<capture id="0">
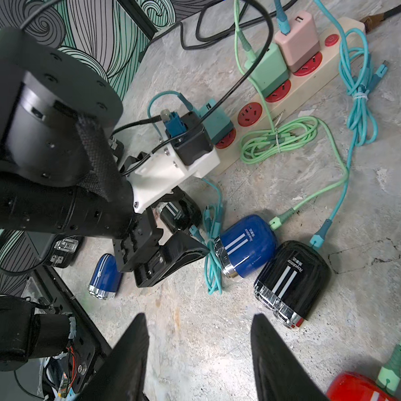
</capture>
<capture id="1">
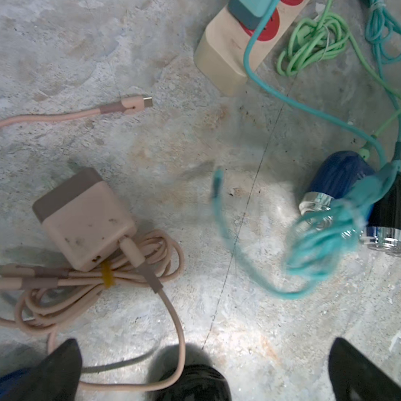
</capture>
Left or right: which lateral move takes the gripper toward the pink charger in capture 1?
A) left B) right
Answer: A)
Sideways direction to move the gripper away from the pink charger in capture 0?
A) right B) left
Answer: B)
